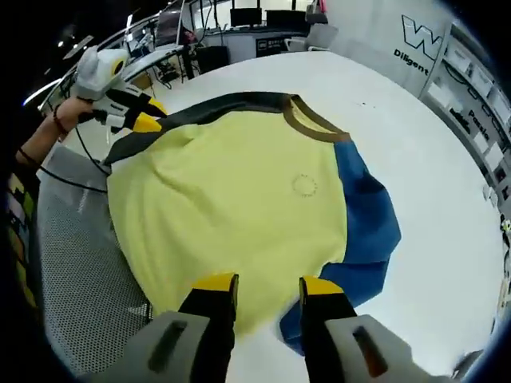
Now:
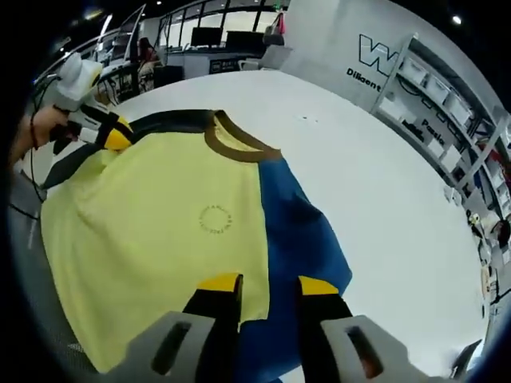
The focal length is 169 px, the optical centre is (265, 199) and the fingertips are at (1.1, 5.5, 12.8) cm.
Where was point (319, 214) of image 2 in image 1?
[382, 187]
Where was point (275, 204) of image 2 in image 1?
[349, 177]
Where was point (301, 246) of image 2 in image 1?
[370, 209]
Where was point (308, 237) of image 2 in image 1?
[374, 204]
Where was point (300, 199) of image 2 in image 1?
[368, 174]
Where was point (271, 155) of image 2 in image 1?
[343, 137]
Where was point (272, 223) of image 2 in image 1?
[348, 191]
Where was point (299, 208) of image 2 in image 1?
[367, 181]
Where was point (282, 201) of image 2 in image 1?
[354, 175]
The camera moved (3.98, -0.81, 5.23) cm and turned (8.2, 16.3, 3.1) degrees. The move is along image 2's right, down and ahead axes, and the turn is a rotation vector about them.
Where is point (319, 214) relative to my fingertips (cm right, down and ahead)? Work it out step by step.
Match in image 1: (382, 187)
Lens distortion: too large to triangulate
Depth ≈ 15.5 cm
Right of the camera ≈ 5.2 cm
Down from the camera ≈ 1.4 cm
Offset = (right, down, depth) − fingertips = (5.2, 1.4, 15.5) − (1.1, 5.5, 12.8) = (4.1, -4.1, 2.7) cm
Between the fingers? no
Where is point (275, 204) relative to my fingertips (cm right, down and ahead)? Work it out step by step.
Match in image 1: (349, 177)
Lens distortion: too large to triangulate
Depth ≈ 18.7 cm
Right of the camera = (x − centre x) × depth ÷ focal length = (275 − 265) × 18.7 ÷ 169 = 1.1 cm
Down from the camera = (y − centre y) × depth ÷ focal length = (204 − 199) × 18.7 ÷ 169 = 0.6 cm
Offset = (right, down, depth) − fingertips = (1.1, 0.6, 18.7) − (1.1, 5.5, 12.8) = (0.0, -4.9, 5.9) cm
Between the fingers? no
